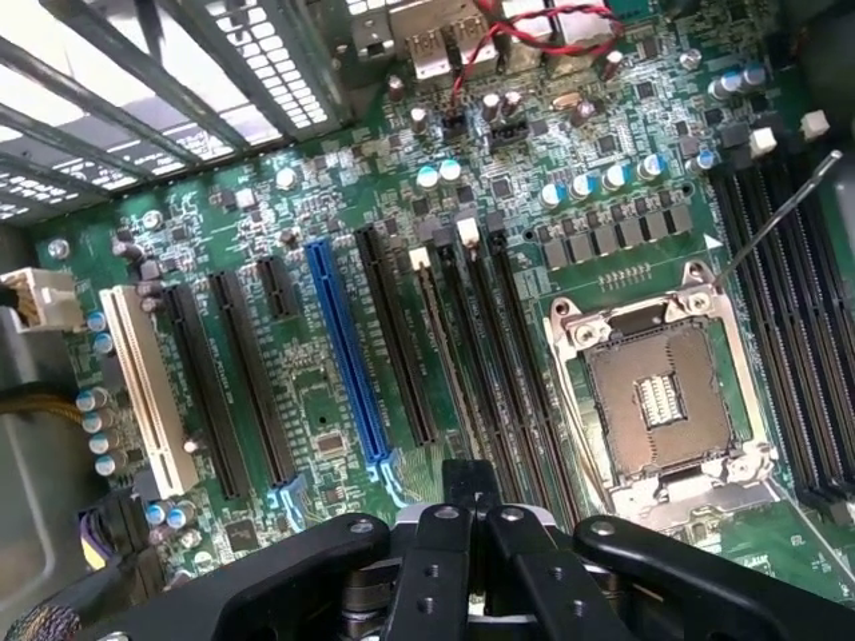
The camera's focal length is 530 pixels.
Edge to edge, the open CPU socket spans 3.0 inches.
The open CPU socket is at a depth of 8.4 inches.
